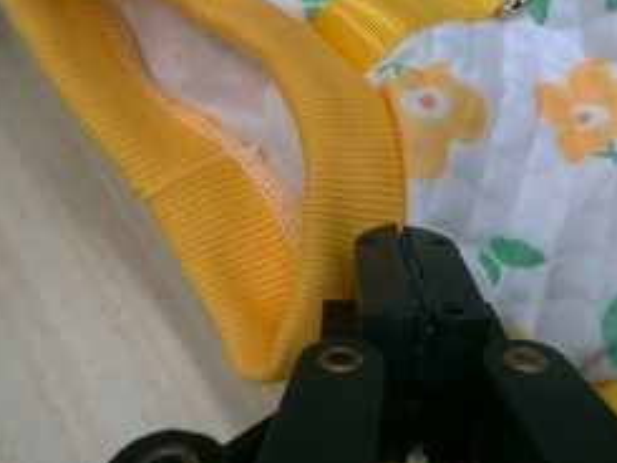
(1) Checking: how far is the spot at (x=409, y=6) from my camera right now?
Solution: 0.12m
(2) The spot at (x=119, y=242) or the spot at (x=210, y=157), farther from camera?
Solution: the spot at (x=119, y=242)
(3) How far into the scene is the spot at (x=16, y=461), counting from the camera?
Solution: 0.12m
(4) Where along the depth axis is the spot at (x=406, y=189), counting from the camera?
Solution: 0.10m
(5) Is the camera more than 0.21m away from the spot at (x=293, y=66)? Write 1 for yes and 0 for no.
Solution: 0
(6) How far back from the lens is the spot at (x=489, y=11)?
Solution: 0.13m
